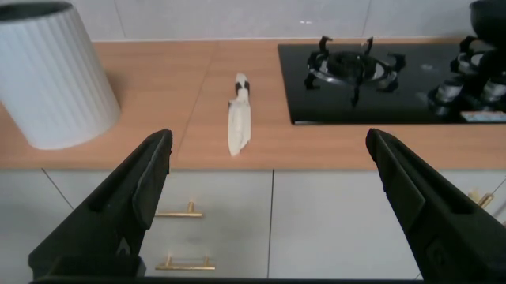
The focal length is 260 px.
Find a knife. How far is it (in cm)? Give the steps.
Position in the image: (238, 118)
Edge pixels: (228, 114), (251, 114)
Span in the image = 251 − 228 = 23 px
True span ≈ 4.0 cm
Depth = focal length × true span ÷ span in the image = 260 × 4.0 ÷ 23 = 45.2 cm
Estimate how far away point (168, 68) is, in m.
0.585
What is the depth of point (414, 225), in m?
0.089
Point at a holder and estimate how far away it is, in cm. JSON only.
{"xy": [51, 75], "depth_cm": 36.5}
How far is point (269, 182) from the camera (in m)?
0.460
